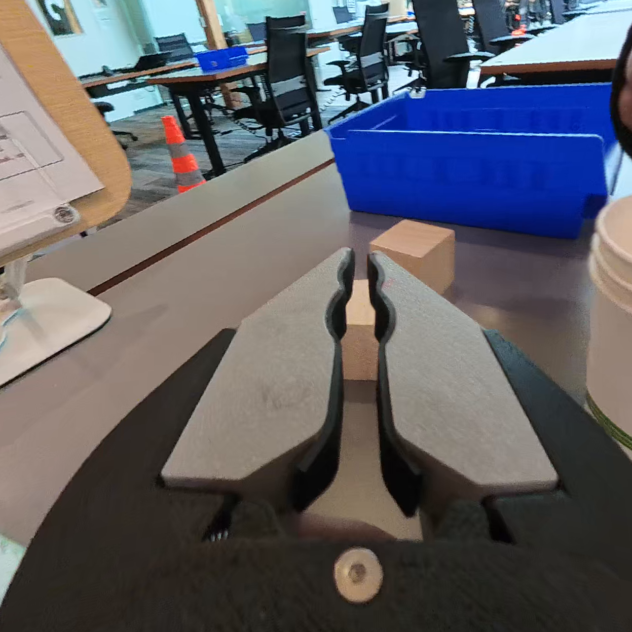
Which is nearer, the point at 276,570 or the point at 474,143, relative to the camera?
the point at 276,570

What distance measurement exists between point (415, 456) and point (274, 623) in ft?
0.102

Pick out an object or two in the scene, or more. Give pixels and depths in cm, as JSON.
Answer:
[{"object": "wooden cube", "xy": [358, 331], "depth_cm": 25.4}, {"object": "blue bin", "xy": [471, 157], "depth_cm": 36.8}, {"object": "grey table", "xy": [192, 278], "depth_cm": 44.6}]

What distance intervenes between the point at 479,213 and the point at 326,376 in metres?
0.383

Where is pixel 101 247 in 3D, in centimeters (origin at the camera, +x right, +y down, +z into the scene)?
(-26.9, -9.0, 55.3)

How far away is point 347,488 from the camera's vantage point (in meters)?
0.224

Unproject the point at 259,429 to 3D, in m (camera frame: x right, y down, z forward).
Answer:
(-0.009, 0.020, 0.075)

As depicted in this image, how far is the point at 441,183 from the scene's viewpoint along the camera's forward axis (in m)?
0.407

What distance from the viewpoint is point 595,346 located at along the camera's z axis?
0.172 metres

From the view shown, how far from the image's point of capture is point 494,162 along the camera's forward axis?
0.358 m

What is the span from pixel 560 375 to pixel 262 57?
338.6 cm

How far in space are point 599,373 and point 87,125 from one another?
40.1 centimetres

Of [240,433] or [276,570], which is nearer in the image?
[276,570]

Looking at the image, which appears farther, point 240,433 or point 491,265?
point 491,265

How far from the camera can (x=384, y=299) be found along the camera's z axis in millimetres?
105

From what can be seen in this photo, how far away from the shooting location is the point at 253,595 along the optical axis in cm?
5.1

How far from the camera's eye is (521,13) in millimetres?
4405

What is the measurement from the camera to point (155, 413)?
8.0cm
